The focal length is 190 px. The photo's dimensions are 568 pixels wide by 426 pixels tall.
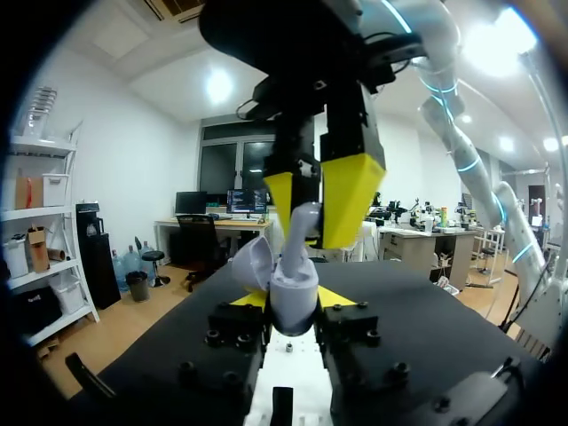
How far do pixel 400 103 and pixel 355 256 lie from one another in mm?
2453

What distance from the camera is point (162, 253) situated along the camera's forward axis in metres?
1.825

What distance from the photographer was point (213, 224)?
1.717 meters

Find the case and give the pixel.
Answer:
(291, 287)

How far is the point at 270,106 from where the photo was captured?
0.374 ft

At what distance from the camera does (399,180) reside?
2567 millimetres

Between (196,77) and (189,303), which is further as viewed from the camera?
(196,77)

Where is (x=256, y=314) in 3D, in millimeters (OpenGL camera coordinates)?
(-16, -44, -75)

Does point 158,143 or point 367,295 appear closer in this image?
point 367,295

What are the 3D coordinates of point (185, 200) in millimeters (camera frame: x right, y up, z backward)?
(-1606, 255, -2486)

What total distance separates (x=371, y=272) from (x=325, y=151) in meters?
0.589

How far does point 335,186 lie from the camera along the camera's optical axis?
7.1cm

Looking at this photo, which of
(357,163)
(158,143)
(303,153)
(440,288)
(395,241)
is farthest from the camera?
(158,143)

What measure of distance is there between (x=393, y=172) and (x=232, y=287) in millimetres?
2882

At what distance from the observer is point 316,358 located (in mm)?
211

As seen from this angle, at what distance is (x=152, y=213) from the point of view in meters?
2.106

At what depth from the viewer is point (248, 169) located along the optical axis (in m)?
3.026

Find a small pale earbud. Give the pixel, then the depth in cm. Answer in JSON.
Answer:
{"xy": [306, 222], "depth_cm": 7.6}

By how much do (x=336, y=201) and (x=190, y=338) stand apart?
328 millimetres
